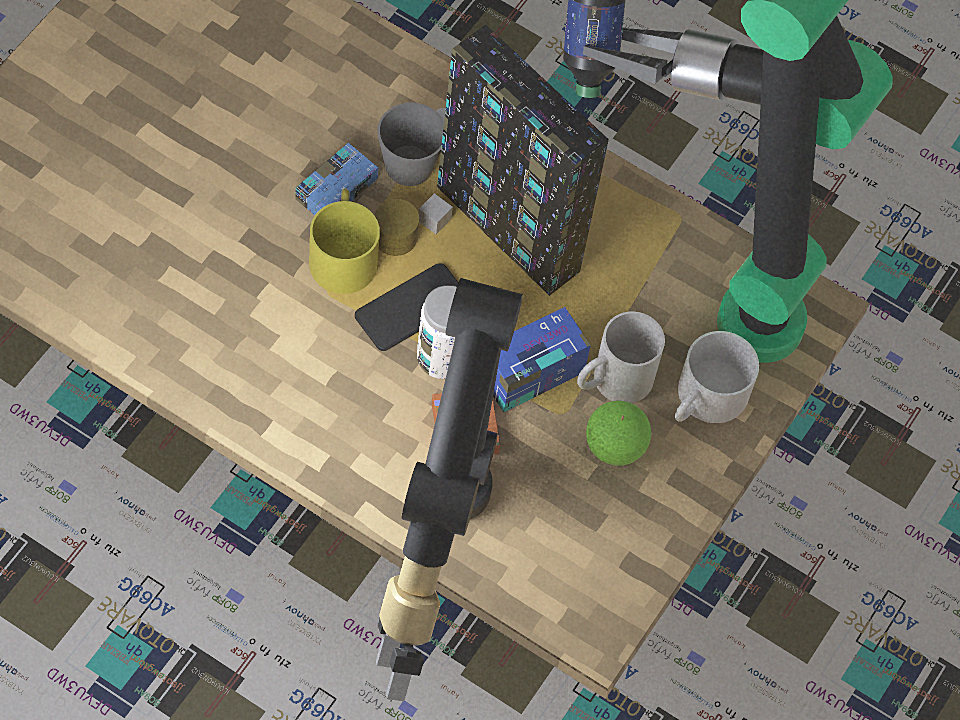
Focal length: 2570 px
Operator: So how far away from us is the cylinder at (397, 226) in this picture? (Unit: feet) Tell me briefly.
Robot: Looks like 10.9 ft.
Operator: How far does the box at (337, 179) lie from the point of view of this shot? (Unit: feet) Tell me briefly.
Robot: 11.0 ft from the camera.
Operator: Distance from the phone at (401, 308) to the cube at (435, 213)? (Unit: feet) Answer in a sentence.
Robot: They're about 0.5 ft apart.
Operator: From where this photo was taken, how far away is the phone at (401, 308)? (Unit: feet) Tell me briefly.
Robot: Roughly 10.8 ft from the viewpoint.
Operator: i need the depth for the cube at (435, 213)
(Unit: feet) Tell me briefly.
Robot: Estimated at 11.0 ft.
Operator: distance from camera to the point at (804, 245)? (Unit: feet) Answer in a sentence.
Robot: The camera is 10.3 ft from the point at (804, 245).
